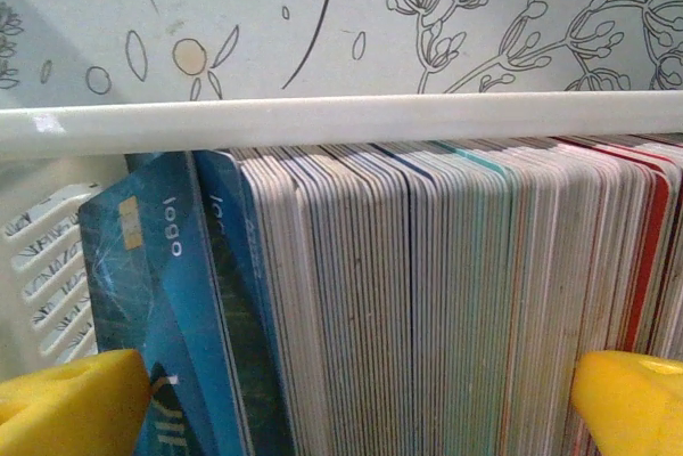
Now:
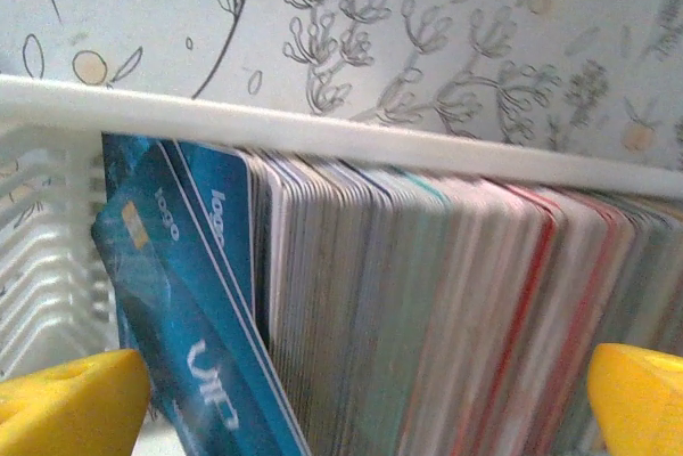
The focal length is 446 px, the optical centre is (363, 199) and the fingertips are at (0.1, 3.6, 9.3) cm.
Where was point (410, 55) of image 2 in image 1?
out of view
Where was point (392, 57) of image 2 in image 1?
out of view
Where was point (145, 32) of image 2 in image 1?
[239, 8]
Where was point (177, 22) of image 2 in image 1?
out of view
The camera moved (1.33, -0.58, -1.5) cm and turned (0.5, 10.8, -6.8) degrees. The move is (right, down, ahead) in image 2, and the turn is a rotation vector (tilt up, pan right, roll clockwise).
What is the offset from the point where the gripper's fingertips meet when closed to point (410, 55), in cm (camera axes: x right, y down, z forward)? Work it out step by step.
Same point in image 1: out of view, so can't triangulate
Depth by eye ~ 13.6 cm
Right of the camera = (x - centre x) * depth / focal length = (410 - 363) * 13.6 / 446 = 1.4 cm
Down from the camera = (y - centre y) * depth / focal length = (55 - 199) * 13.6 / 446 = -4.4 cm
Offset = (right, down, depth) - fingertips = (1.4, -4.4, 13.6) - (0.1, 3.6, 9.3) = (1.3, -8.0, 4.3) cm
Would closing now pinch that exact spot? no
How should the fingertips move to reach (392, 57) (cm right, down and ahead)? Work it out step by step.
Same point in image 1: out of view, so can't triangulate
Depth by eye ~ 13.5 cm
Right of the camera = (x - centre x) * depth / focal length = (392 - 363) * 13.5 / 446 = 0.9 cm
Down from the camera = (y - centre y) * depth / focal length = (57 - 199) * 13.5 / 446 = -4.3 cm
Offset = (right, down, depth) - fingertips = (0.9, -4.3, 13.5) - (0.1, 3.6, 9.3) = (0.8, -7.9, 4.2) cm
Would closing now pinch that exact spot? no
